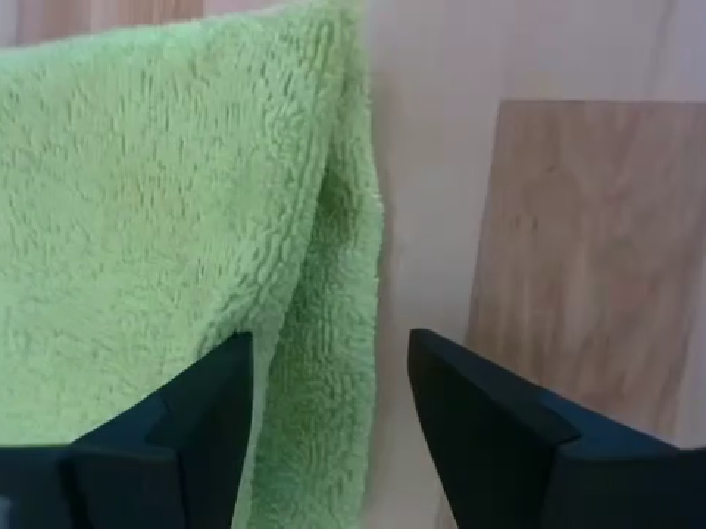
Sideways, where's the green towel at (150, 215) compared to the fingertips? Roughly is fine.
left by 5cm

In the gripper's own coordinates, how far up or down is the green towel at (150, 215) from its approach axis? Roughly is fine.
up by 2cm

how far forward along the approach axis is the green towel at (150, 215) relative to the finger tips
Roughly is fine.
4cm

